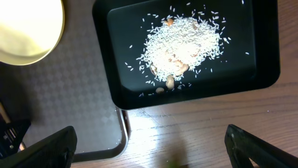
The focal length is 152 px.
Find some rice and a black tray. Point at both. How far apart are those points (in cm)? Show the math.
Rice: pixel (184, 44), depth ≈ 26.7 cm
Black tray: pixel (263, 56), depth ≈ 25.4 cm
Gap in the image plane ≈ 13.4 cm
Depth gap = 26.7 - 25.4 = 1.3 cm
Straight-line distance = sqrt(gap in the image plane^2 + depth gap^2) = sqrt(13.4^2 + 1.3^2) = 13.5 cm
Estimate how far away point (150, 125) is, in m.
0.305
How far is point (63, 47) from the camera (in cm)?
28.8
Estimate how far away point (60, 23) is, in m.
0.267
